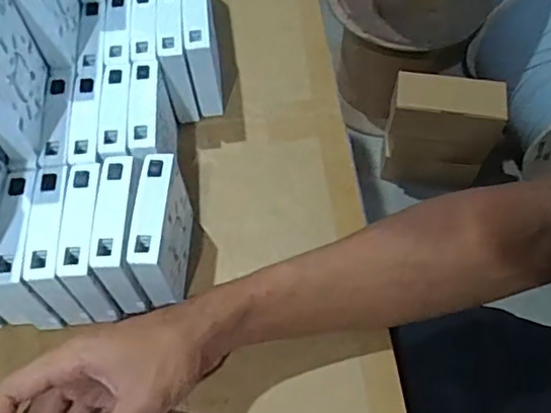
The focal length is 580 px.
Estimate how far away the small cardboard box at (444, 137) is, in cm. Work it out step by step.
Edges: (386, 124), (499, 138)
Real size ≈ 24.4 cm
Size in pixels = √((499 - 386)² + (138 - 124)²) = 114 px
Distance = focal length × real size / size in pixels = 580 × 24.4 / 114 = 124.1 cm
